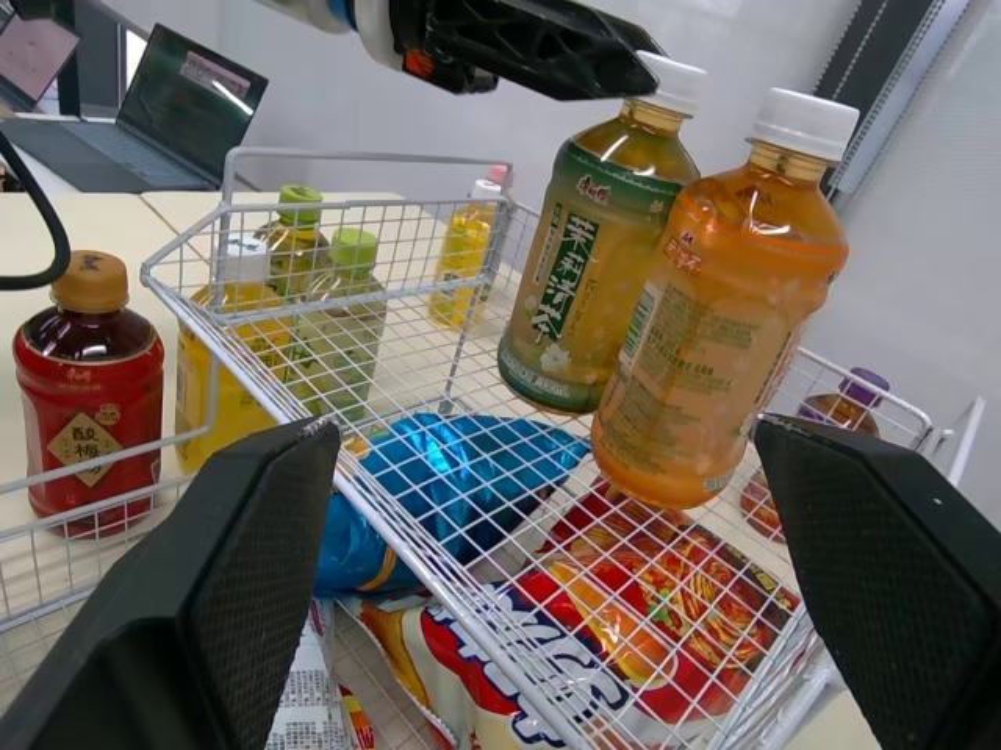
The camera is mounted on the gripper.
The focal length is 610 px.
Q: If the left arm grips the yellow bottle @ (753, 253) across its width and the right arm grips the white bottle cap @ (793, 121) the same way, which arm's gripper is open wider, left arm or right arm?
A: left arm
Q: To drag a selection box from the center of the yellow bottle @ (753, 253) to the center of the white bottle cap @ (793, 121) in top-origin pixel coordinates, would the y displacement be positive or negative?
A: negative
